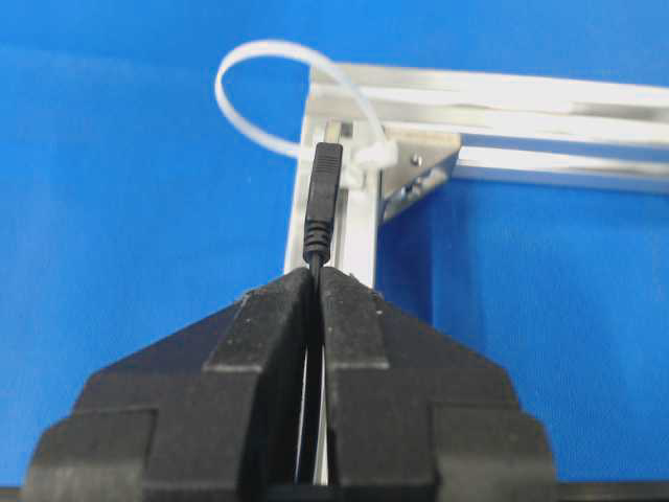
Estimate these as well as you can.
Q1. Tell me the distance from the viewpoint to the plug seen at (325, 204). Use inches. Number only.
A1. 6.6

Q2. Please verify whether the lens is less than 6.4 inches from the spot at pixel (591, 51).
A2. no

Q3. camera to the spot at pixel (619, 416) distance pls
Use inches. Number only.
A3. 8.8

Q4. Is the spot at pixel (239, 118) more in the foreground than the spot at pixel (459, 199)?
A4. yes

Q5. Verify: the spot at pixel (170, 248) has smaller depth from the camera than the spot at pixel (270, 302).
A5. no

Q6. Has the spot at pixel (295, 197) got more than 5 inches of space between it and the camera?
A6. yes

